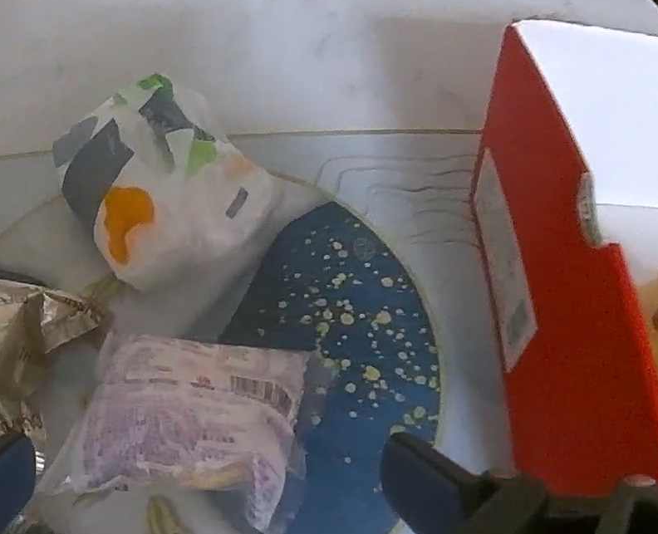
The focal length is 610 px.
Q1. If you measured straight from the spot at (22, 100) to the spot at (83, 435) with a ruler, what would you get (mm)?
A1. Roughly 276 mm

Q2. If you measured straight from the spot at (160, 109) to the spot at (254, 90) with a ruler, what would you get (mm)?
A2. Roughly 100 mm

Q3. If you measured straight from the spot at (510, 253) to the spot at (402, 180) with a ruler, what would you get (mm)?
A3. Roughly 95 mm

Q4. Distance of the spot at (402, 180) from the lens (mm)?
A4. Roughly 336 mm

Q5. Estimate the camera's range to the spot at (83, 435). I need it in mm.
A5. Roughly 202 mm

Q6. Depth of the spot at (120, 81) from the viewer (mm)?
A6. Roughly 383 mm

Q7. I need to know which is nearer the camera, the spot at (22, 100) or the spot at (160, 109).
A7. The spot at (160, 109)

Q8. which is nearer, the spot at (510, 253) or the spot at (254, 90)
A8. The spot at (510, 253)

